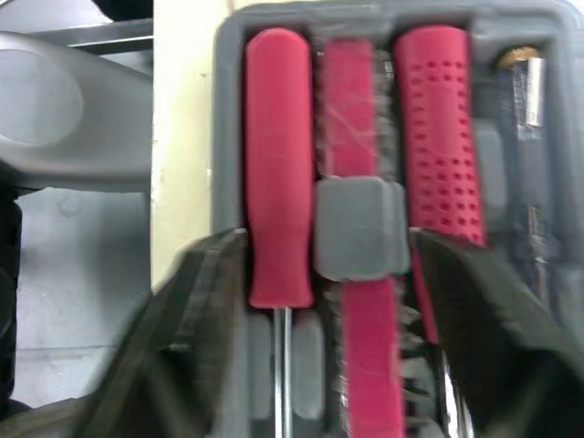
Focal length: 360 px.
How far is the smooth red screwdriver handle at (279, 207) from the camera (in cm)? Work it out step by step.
Physical size ~ 8.7 cm
Edge pixels: (279, 27), (279, 307)
Apparent size = 307 - 27 = 280 px
Depth = focal length * physical size / apparent size = 360 * 8.7 / 280 = 11.2 cm
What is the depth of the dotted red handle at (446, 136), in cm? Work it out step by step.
Physical size ~ 2.1 cm
Edge pixels: (404, 140), (472, 134)
Apparent size = sqrt((472 - 404)**2 + (140 - 134)**2) = 68 px
Depth = focal length * physical size / apparent size = 360 * 2.1 / 68 = 11.1 cm
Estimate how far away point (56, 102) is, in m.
0.215
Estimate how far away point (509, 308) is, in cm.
6.0
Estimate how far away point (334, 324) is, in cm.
11.0
